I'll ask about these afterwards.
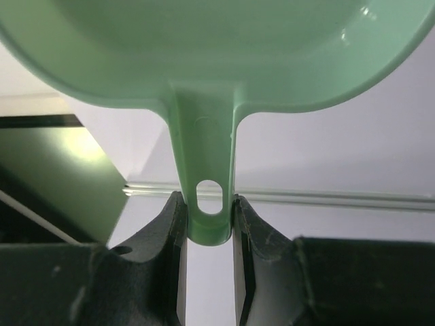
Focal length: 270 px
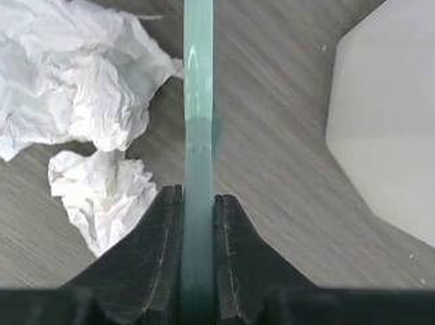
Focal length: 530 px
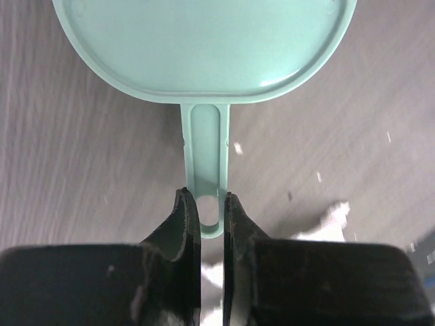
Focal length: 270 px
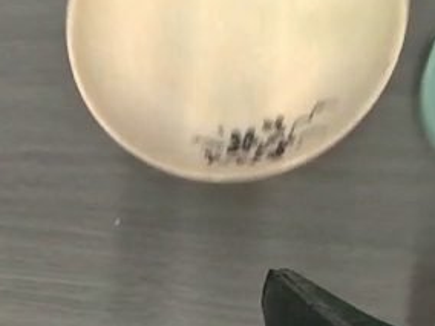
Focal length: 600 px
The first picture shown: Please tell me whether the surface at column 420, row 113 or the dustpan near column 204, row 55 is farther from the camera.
the surface at column 420, row 113
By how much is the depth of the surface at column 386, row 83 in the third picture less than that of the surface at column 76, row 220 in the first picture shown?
61 in
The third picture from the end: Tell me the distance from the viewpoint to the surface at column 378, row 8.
about 13 in
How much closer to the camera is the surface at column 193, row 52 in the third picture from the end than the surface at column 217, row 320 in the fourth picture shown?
4 in
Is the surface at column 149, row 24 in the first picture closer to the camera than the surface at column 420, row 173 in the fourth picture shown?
yes
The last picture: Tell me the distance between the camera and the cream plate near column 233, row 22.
about 12 in
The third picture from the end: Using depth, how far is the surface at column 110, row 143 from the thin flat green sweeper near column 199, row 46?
about 4 in
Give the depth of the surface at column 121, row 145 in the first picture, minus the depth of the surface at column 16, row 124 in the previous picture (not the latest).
21 in
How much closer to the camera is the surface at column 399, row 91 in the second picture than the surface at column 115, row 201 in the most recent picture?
2 in
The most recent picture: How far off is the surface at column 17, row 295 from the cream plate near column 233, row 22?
about 7 in
